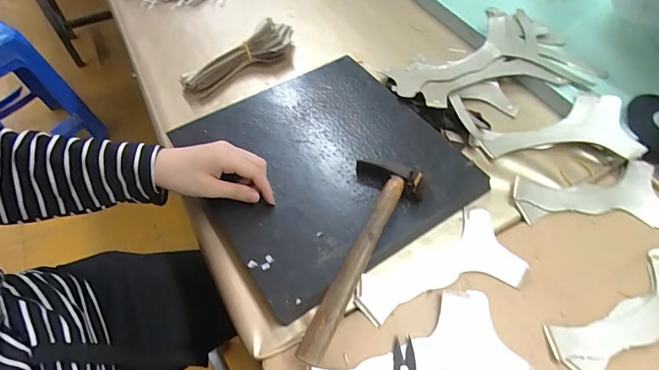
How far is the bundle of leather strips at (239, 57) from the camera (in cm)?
62.2
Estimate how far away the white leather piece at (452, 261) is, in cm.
43.0
